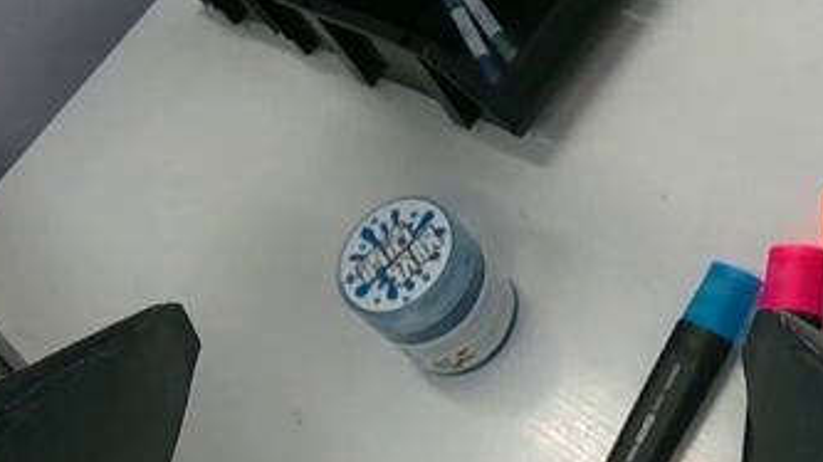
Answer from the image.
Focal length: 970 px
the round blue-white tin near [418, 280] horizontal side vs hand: left
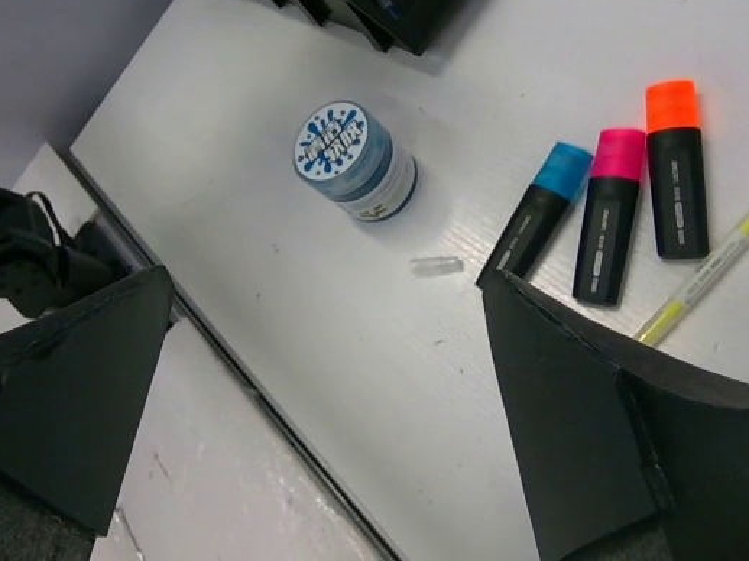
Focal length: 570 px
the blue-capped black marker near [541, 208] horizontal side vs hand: right
